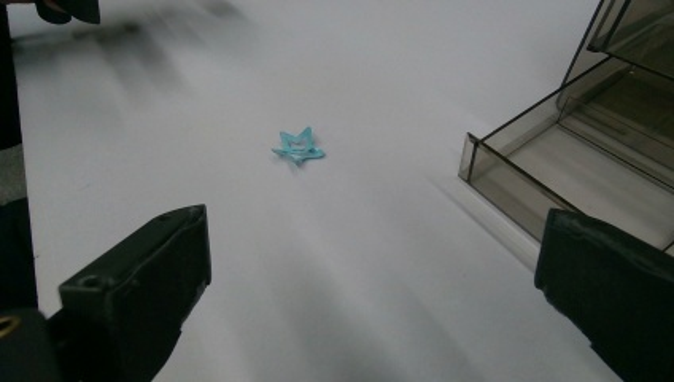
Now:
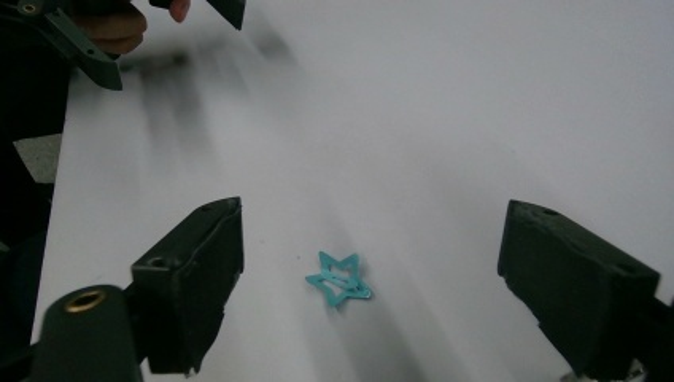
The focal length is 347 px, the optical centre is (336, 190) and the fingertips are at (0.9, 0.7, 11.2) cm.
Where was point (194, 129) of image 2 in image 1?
[164, 71]
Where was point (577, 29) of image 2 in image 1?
out of view
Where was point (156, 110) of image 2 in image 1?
[121, 63]
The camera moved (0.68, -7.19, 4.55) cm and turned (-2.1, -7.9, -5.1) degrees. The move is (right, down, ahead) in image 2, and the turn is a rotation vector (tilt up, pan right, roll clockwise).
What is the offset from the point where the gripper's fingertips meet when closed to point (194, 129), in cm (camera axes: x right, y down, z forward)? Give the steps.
Match in image 1: (164, 71)
Lens distortion: small
Without the rotation = (164, 71) rotated by (2.1, 7.9, 5.1) degrees = (229, 51)
Shift in y = 51 - 129 = -78 px
Pixels from centre = 51 - 190 = -139 px
Depth = (focal length · move down - pixels from centre · move ahead) / shift = (347 · (-7.19) - (-139) · 4.55) / (-78) = (-2494.93 - (-632.45)) / (-78) = -1862.48 / (-78) = 23.9 cm
Right of the camera = (x - centre x) · depth / focal length = (194 - 336) · 23.9 / 347 = -9.8 cm
Down from the camera = (y - centre y) · depth / focal length = (129 - 190) · 23.9 / 347 = -4.2 cm
From the fingertips = (right, down, depth) - fingertips = (-9.8, -4.2, 23.9) - (0.9, 0.7, 11.2) = (-10.7, -4.9, 12.7) cm
Between the fingers? no
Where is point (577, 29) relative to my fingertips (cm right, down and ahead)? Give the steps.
Match in image 1: out of view, so can't triangulate
Depth by eye ≈ 23.6 cm
Right of the camera ≈ 16.6 cm
Down from the camera ≈ -11.1 cm
From the fingertips = (right, down, depth) - fingertips = (16.6, -11.1, 23.6) - (0.9, 0.7, 11.2) = (15.7, -11.8, 12.4) cm
Between the fingers? no
